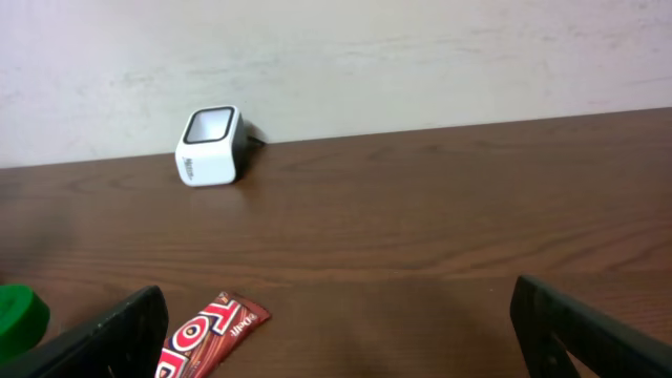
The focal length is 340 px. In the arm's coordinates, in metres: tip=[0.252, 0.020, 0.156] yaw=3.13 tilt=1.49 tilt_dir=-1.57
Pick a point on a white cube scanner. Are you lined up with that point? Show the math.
White cube scanner: pixel (211, 152)
Going straight down, the gripper lands: below the image
Gap right in the image ~ -0.184 m
Gap up in the image ~ 0.364 m
Image right, in the arm's axes = (cos(yaw), sin(yaw)) = (cos(3.13), sin(3.13)) = (-1.000, 0.012)
Image up, in the arm's axes = (-sin(yaw), cos(yaw)) = (-0.012, -1.000)
Move = gap right * image right + gap up * image up = -0.184 * (-1.000, 0.012) + 0.364 * (-0.012, -1.000) = (0.180, -0.366) m
New position = tip + move = (0.252, 0.020) + (0.180, -0.366) = (0.432, -0.346) m
Distance to move = sqrt(0.180**2 + (-0.366)**2) = 0.408 m
Lined up (within 0.02 m)? 0.408 >= 0.02, so no
